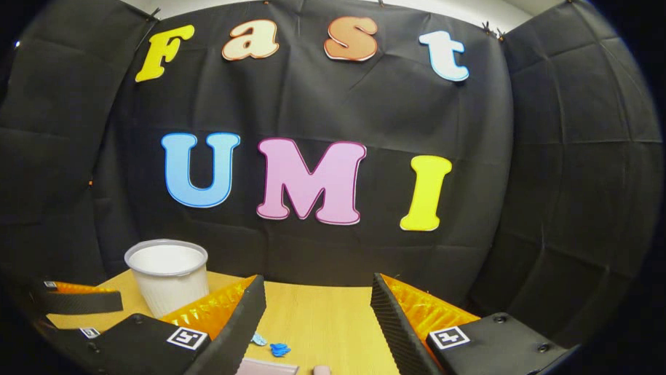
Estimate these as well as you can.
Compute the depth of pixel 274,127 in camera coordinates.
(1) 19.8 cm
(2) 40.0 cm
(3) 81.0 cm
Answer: (3)
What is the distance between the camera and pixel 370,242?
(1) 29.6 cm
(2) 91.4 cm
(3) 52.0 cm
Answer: (2)
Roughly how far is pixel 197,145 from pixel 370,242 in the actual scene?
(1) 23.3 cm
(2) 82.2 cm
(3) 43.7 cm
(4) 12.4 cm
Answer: (2)
